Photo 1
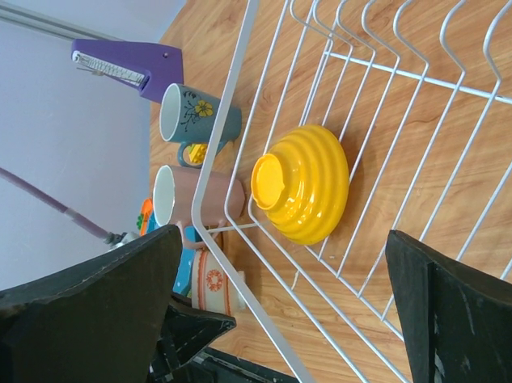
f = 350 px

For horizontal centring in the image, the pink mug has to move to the right.
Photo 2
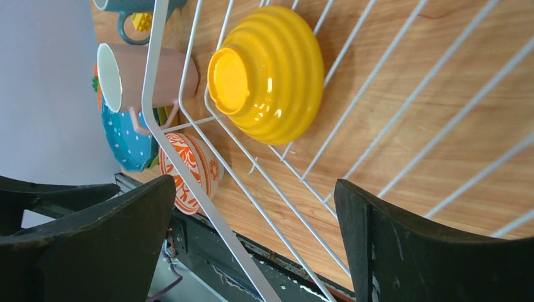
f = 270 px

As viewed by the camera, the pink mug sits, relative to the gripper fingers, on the left.
